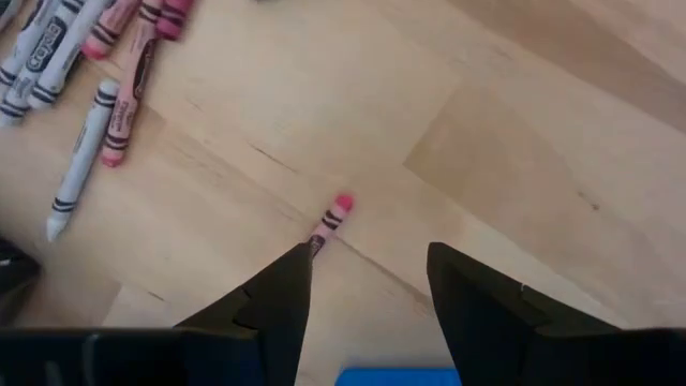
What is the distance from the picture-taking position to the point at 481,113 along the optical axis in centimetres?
14.8

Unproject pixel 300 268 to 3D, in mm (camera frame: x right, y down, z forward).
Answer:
(-10, 18, 86)

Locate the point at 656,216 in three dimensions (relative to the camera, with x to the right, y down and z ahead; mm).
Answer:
(136, 9, 149)

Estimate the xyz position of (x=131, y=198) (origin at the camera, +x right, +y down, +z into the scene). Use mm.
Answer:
(-106, 2, 173)

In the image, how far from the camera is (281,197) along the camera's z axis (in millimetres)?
165

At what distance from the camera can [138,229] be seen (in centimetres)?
17.6

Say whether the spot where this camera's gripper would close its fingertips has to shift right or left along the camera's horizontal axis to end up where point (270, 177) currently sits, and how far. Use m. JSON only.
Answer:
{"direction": "left", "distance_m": 0.044}

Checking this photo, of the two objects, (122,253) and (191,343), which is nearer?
(191,343)

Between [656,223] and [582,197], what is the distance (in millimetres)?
34

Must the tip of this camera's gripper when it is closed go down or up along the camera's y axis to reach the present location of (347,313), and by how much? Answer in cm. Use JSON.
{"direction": "down", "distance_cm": 4.0}

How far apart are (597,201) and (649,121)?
3.7 cm

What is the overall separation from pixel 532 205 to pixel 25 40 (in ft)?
0.78

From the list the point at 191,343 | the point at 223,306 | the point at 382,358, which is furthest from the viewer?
the point at 382,358

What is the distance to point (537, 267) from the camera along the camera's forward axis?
0.521ft

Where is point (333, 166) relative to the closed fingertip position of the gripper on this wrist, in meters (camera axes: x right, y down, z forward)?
(-0.015, -0.031, 0.050)

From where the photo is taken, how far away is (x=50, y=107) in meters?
0.17

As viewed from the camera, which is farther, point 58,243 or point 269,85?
point 58,243

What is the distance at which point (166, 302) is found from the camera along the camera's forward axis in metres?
0.18

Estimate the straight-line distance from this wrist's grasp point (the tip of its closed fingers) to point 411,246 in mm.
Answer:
58

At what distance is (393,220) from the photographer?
0.16 metres

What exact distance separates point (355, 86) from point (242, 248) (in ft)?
0.31

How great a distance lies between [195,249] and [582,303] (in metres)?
0.19

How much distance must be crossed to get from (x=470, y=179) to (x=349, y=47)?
0.08 meters

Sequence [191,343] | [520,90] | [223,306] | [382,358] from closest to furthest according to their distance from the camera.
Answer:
[191,343] → [223,306] → [520,90] → [382,358]

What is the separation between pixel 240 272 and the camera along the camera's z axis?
0.573ft

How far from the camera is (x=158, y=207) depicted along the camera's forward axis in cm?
17.2

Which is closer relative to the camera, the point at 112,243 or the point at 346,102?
the point at 346,102
